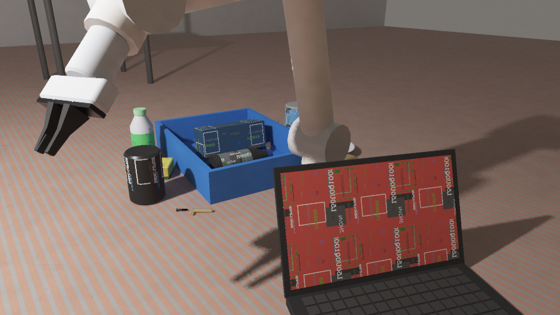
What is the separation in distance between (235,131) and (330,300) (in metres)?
0.602

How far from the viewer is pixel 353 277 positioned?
0.594m

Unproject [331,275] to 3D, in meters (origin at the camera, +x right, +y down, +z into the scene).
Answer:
(0.076, 0.175, 0.585)

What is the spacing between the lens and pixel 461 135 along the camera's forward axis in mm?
1280

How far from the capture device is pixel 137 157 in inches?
30.95

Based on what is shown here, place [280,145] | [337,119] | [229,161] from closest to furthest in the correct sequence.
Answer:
[229,161], [280,145], [337,119]

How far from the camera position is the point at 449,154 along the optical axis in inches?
25.22

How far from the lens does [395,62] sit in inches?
104.98

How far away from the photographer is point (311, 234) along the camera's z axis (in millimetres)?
577

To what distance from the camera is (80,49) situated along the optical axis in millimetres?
461

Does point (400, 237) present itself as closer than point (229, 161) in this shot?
Yes

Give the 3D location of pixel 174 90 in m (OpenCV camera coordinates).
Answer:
(-0.478, -0.305, 1.802)

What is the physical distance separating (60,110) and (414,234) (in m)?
0.523

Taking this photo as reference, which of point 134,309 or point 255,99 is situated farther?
point 255,99

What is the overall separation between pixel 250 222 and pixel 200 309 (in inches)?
9.33

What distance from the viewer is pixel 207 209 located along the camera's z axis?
0.803 m

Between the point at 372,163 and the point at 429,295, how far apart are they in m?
0.207
